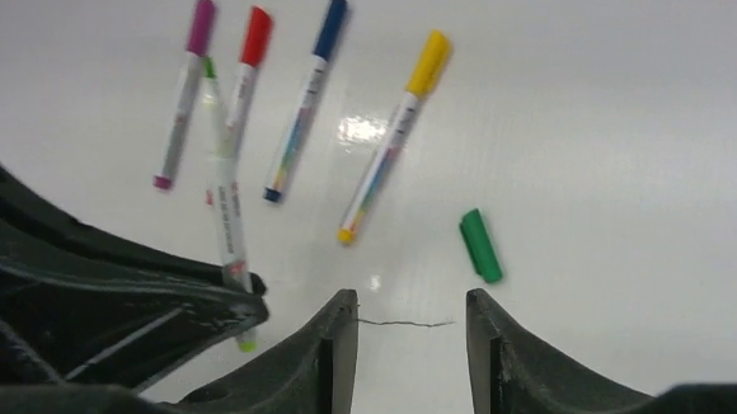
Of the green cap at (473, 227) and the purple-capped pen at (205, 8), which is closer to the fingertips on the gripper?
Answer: The green cap
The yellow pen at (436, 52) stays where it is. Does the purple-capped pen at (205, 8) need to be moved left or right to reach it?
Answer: Right
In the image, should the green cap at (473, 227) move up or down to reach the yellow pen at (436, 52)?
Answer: Up
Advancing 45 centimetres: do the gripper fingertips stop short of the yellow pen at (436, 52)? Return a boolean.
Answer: False
